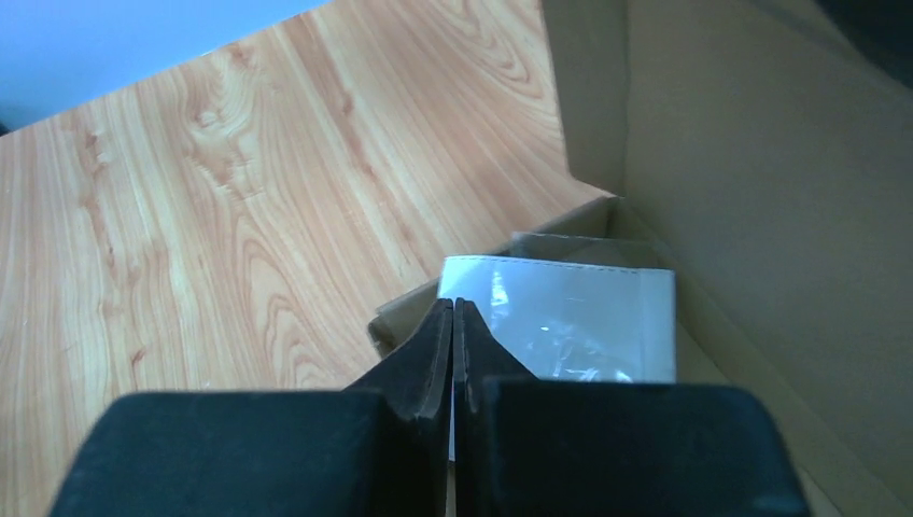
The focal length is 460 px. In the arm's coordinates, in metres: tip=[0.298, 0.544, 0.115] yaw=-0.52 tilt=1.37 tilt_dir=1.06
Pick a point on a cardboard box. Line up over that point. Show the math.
Cardboard box: pixel (736, 123)
Going straight down, the gripper lands at: (454, 379)
Gap right in the picture ≈ 0.091 m
Gap up in the picture ≈ 0.041 m
Picture right, in the arm's axes = (cos(yaw), sin(yaw)) = (cos(-0.52), sin(-0.52)) = (0.868, -0.497)
Picture up, in the arm's axes = (-sin(yaw), cos(yaw)) = (0.497, 0.868)
Move = gap right × picture right + gap up × picture up = 0.091 × (0.868, -0.497) + 0.041 × (0.497, 0.868) = (0.099, -0.010) m
Target = tip + move = (0.298, 0.544) + (0.099, -0.010) = (0.397, 0.534) m
Distance to move = √(0.099² + (-0.010)²) = 0.100 m
Lined up already (within 0.02 m)? 0.100 ≥ 0.02, so no
